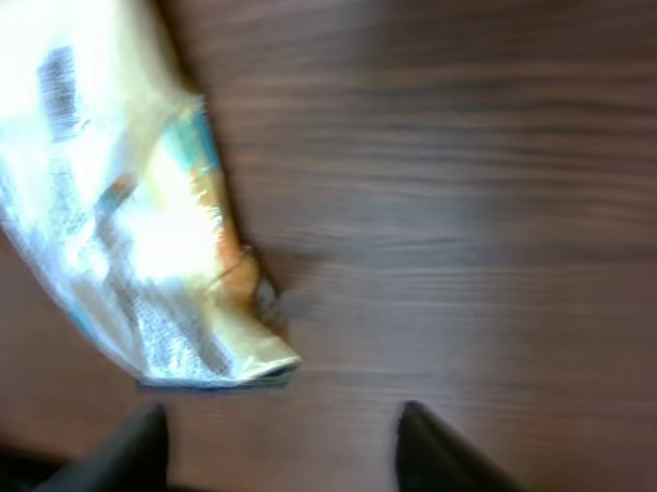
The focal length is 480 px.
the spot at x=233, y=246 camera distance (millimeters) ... 221
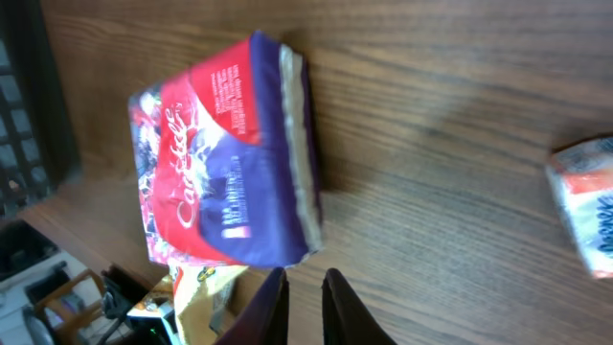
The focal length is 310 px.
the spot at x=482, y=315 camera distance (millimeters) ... 198
